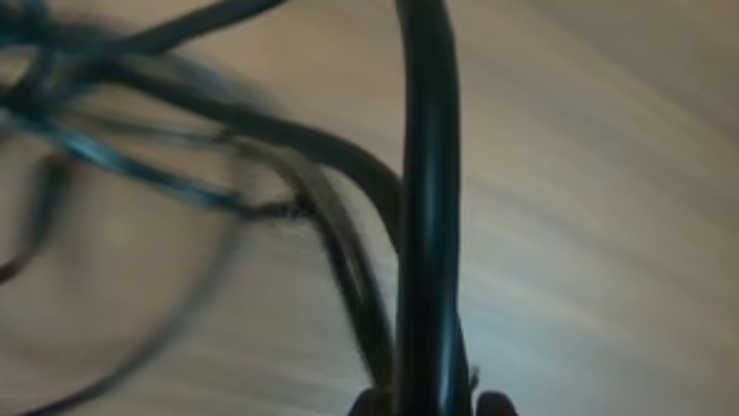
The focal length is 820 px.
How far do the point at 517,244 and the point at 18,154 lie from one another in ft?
0.870

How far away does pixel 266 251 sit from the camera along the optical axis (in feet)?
1.290

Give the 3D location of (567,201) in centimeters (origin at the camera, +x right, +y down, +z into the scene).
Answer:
(11.9, -0.4, 48.2)

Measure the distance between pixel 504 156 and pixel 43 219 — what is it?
0.238 meters

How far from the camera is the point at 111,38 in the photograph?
0.344 meters

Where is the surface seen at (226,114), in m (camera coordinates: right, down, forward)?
(-0.064, -0.043, 0.373)

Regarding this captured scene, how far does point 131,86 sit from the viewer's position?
35.1cm

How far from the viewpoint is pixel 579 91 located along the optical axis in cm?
47.3

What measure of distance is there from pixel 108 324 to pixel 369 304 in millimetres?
128

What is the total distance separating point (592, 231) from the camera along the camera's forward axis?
0.497 m

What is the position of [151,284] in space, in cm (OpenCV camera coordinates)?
(-9.5, 3.3, 37.0)

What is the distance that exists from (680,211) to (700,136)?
2.08 inches

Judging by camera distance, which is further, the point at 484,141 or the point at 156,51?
the point at 484,141

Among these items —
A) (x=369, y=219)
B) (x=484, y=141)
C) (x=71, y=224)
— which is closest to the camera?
(x=71, y=224)

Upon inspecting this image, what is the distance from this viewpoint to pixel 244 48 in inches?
14.63

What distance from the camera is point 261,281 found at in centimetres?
39.5

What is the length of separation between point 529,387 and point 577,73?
0.621ft

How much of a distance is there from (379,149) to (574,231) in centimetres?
14.8

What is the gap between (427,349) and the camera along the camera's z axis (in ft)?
0.281

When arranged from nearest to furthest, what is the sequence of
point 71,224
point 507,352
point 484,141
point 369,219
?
point 71,224, point 369,219, point 484,141, point 507,352

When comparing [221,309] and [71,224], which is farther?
[221,309]

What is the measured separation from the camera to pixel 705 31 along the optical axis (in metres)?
0.519

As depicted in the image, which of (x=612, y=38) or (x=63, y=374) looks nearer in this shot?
(x=63, y=374)
